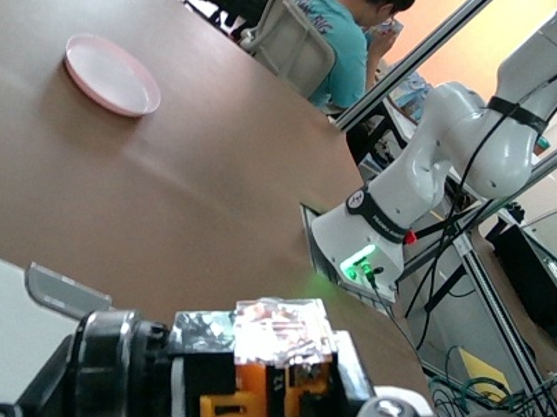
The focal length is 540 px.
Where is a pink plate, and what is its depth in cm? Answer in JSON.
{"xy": [112, 73], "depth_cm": 95.9}
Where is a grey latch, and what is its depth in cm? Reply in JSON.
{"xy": [66, 292], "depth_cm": 22.6}
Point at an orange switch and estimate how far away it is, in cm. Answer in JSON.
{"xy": [239, 384], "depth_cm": 12.5}
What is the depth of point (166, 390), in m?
0.125
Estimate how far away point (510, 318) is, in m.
1.670
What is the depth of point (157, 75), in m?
1.109
